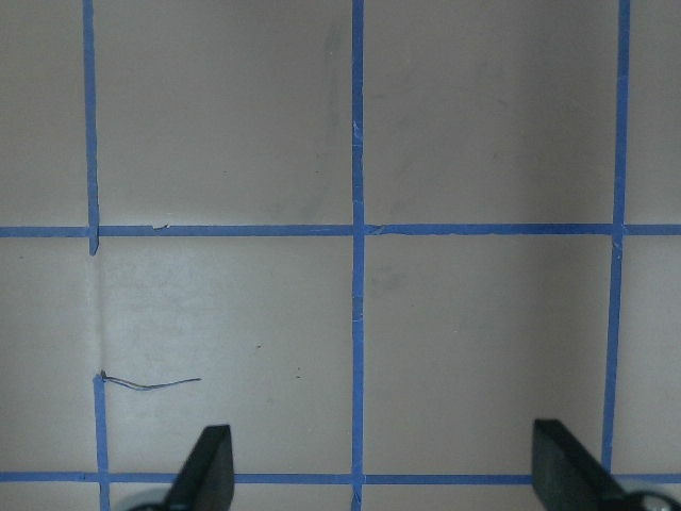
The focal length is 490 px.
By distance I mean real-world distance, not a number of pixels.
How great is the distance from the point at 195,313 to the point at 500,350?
28.9 cm

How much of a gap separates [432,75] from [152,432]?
1.397 ft

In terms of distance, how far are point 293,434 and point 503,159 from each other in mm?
325

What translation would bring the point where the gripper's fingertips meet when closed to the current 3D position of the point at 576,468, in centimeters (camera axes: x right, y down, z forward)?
(4.4, -0.7, -4.3)

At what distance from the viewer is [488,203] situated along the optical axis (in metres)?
0.455

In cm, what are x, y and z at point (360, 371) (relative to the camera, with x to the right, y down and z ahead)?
(1.6, 10.9, 46.9)

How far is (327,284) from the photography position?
0.462 m

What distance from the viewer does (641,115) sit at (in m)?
0.447

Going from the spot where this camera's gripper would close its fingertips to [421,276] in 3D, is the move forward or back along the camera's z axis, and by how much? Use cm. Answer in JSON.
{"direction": "forward", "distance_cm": 30.1}

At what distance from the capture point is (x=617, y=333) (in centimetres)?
46.3

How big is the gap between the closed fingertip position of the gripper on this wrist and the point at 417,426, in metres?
0.335

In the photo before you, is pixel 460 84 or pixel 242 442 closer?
pixel 460 84

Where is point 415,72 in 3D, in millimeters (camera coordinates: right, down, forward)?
(66, -165, 446)

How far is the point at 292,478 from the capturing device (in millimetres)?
478

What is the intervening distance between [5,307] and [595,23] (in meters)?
0.603

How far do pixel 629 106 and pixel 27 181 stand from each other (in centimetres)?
55.6

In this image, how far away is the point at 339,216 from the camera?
457mm

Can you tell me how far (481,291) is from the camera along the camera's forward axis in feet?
1.514

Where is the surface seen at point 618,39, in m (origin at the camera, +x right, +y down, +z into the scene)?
(0.248, -0.194, 0.442)

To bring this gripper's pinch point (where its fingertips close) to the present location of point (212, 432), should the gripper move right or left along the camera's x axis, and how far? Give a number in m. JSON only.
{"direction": "left", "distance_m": 0.049}

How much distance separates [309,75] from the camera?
1.468 feet

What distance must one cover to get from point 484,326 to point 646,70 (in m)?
0.273

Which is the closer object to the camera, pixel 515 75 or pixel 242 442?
pixel 515 75

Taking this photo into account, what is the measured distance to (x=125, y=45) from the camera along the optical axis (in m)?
0.447
